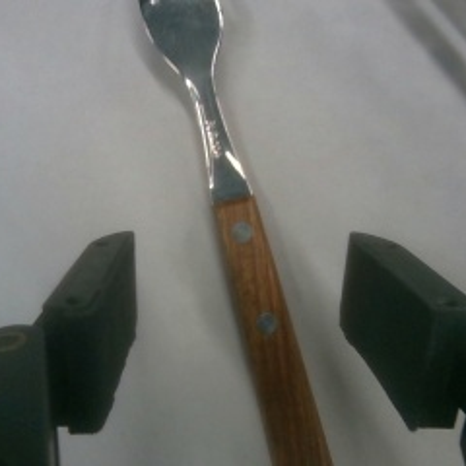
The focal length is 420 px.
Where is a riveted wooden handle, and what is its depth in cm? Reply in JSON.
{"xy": [294, 432], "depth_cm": 11.5}
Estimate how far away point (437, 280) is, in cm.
7.6
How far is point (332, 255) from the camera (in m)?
0.129
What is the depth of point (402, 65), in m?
0.135
